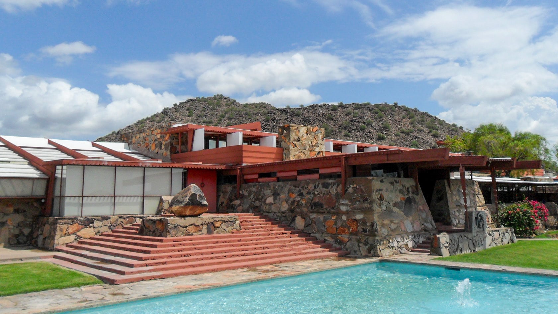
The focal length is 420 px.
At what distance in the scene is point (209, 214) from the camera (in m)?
17.2

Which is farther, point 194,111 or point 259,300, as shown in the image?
point 194,111

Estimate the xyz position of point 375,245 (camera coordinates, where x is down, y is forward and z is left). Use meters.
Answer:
(3.04, 14.55, -3.31)

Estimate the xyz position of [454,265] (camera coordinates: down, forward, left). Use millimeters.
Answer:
(3187, 12398, -5142)

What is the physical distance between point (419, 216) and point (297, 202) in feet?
15.9

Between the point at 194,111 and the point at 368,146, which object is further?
the point at 194,111

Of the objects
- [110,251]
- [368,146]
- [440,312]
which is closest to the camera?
[440,312]

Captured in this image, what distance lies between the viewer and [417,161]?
53.6 feet

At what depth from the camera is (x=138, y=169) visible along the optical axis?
18.0 metres

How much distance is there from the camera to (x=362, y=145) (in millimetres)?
29531

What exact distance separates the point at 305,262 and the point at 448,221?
8312 mm

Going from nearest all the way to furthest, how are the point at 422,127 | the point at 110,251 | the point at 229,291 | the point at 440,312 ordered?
the point at 440,312
the point at 229,291
the point at 110,251
the point at 422,127

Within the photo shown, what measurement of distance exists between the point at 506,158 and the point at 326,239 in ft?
25.5

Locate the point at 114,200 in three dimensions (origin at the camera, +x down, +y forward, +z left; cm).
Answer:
(178, 1711, 665)

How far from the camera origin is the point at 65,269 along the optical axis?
12.0 metres

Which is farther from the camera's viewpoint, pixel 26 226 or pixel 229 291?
pixel 26 226

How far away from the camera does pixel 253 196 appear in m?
19.3

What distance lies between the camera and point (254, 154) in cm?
2128

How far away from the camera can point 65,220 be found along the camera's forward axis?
611 inches

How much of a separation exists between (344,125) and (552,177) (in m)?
30.3

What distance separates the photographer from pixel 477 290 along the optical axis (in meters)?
10.2

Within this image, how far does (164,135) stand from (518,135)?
116 ft

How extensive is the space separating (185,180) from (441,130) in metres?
50.2
